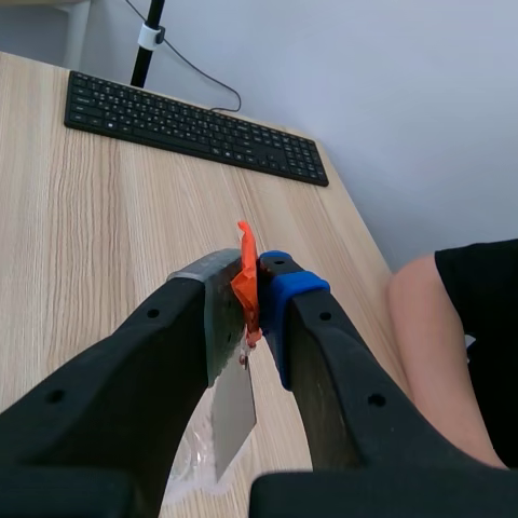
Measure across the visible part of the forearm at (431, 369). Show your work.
Physical size ≈ 7.4 cm
Endpoints: (407, 377), (466, 360)
Size in pixels = √((466 - 407)² + (377 - 360)²) = 61 px
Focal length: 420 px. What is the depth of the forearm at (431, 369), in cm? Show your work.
Depth = focal length × physical size / size in pixels = 420 × 7.4 / 61 = 51.0 cm
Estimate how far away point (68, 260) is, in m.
0.42
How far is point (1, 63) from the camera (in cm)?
55.8
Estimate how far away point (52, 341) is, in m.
0.36
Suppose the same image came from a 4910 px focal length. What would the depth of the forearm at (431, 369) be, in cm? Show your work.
Depth = focal length × physical size / size in pixels = 4910 × 7.4 / 61 = 595.6 cm
